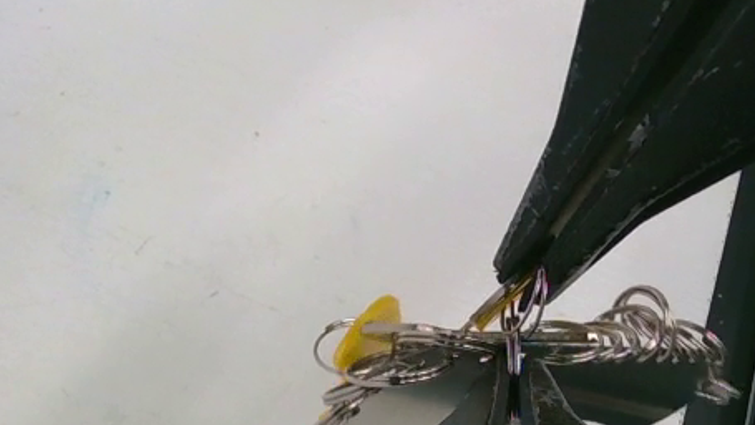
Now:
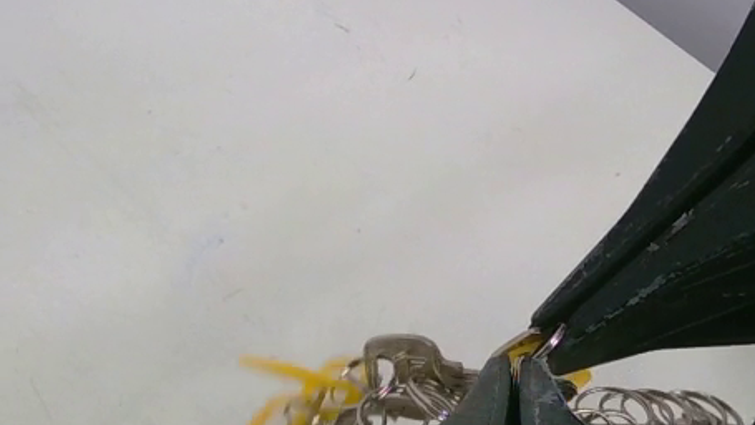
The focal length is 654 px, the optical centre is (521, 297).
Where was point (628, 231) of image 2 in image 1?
moved
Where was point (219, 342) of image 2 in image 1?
[149, 298]
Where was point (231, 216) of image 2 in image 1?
[108, 163]
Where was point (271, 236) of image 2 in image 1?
[161, 170]
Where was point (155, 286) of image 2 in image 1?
[52, 263]
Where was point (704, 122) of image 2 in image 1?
moved
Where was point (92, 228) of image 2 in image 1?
out of view
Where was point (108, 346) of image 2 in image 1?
[26, 342]
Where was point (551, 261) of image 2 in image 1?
[475, 100]
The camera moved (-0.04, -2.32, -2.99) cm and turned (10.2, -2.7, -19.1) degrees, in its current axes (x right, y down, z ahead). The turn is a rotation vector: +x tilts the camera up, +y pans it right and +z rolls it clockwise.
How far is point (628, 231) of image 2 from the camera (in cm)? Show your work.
Match in image 1: it moved, so can't triangulate
Depth by eye ≈ 15.5 cm
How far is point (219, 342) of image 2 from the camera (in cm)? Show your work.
Match in image 1: (149, 298)
Lens distortion: small
Without the rotation = (149, 298) rotated by (-10.2, 2.7, 19.1) degrees = (189, 297)
Shift in y = 297 - 342 = -45 px
Pixels from centre = 297 - 297 = 0 px
Depth = (focal length * move down - pixels from centre * move ahead) / shift = (654 * (-2.32) - 0 * (-2.99)) / (-45) = (-1517.28 - 0) / (-45) = -1517.28 / (-45) = 33.7 cm
